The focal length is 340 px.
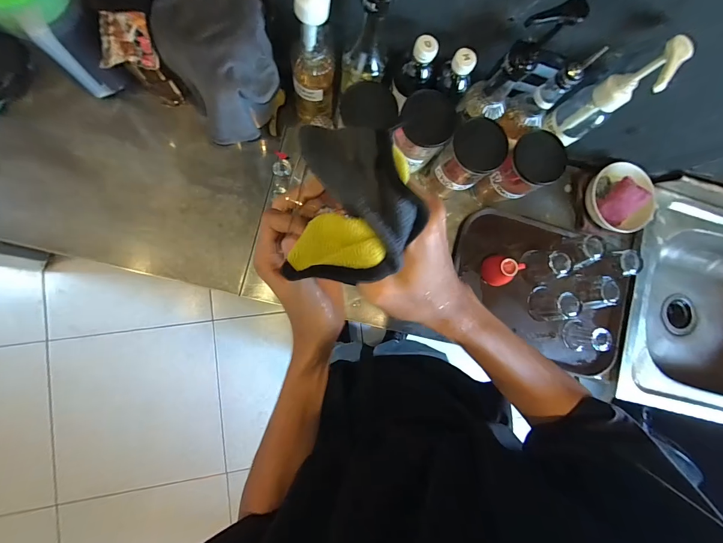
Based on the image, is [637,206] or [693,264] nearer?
[637,206]

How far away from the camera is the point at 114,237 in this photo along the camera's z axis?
2.198 feet

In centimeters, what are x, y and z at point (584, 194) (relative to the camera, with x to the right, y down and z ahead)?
(49.9, -17.3, 75.4)

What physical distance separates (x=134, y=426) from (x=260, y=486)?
1.393m

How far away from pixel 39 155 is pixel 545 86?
926mm

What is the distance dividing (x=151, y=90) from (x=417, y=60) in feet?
1.637

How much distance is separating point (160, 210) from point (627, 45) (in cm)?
80.4

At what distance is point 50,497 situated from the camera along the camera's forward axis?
1.312 meters

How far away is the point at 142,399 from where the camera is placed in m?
1.366

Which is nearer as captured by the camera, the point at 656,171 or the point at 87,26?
the point at 87,26

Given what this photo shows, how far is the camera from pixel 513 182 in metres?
0.627

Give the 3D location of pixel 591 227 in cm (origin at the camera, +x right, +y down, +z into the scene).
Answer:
(51.8, -9.8, 75.8)

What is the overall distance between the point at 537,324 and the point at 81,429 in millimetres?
1677

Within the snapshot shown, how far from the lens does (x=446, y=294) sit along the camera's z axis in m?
0.246

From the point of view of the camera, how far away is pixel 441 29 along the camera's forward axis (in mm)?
494

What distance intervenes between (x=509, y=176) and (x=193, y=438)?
148.5 cm

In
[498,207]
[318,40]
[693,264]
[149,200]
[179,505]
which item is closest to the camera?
[318,40]

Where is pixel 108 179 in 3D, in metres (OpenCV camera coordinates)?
(-0.497, -0.180, 0.660)

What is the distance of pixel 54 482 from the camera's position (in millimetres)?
1294

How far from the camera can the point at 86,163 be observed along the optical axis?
65.6 cm

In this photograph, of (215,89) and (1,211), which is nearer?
(215,89)

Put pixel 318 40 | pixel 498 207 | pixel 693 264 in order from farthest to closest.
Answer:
pixel 693 264 > pixel 498 207 > pixel 318 40

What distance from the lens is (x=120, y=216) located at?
0.671 meters
